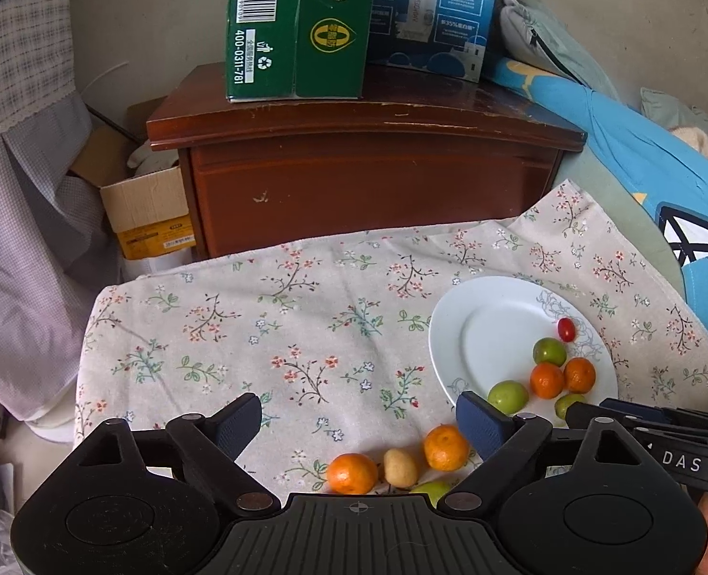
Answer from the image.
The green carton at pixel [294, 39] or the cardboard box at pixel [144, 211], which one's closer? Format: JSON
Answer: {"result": "green carton"}
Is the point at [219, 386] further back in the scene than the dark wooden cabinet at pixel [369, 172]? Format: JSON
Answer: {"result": false}
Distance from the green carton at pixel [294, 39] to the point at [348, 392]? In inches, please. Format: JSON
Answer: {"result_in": 11.2}
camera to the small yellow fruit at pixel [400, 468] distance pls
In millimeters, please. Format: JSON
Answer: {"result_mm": 209}
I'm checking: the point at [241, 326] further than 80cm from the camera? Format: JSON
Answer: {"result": false}
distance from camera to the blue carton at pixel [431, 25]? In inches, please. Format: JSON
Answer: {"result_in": 16.9}
